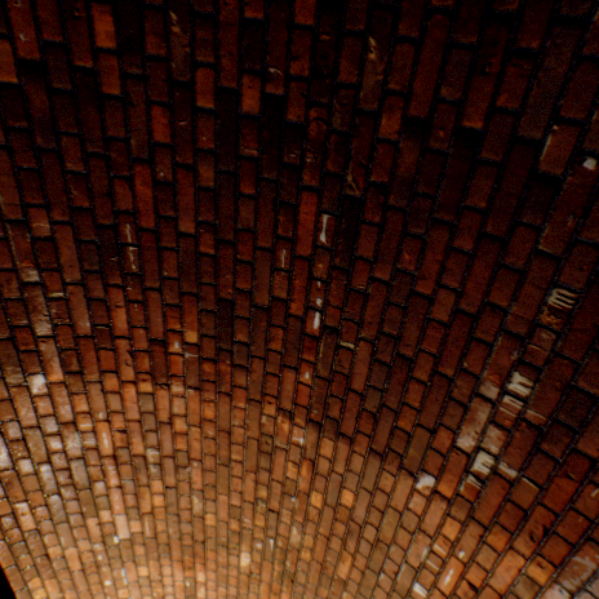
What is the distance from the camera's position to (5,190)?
1.84 m

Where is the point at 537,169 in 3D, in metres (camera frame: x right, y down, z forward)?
(0.75, -0.40, 1.28)

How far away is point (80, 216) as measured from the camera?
1936 mm

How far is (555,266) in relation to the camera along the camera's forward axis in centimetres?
132

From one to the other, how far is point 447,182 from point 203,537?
10.1 feet

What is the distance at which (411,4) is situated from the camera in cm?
133

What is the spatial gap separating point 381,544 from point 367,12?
8.49ft

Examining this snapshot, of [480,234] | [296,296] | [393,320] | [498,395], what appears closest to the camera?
[480,234]

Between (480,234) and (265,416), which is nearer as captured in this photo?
(480,234)

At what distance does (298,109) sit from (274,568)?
3183 millimetres

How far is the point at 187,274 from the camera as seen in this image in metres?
2.07

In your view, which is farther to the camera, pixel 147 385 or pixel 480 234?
pixel 147 385

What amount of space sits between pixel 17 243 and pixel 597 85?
2.29 meters

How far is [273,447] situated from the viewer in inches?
98.7

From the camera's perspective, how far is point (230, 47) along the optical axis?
1580 millimetres

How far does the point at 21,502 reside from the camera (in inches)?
107

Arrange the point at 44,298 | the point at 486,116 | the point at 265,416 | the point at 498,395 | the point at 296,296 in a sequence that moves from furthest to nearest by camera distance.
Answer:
the point at 265,416, the point at 44,298, the point at 296,296, the point at 498,395, the point at 486,116

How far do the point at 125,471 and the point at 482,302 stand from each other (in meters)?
2.52

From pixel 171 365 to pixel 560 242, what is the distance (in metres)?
1.97

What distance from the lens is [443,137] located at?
1.42 m

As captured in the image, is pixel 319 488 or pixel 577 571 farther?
pixel 319 488

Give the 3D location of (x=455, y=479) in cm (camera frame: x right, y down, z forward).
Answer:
(72, 83, 185)

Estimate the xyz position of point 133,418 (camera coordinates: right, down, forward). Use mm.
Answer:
(-1013, 739, 2562)
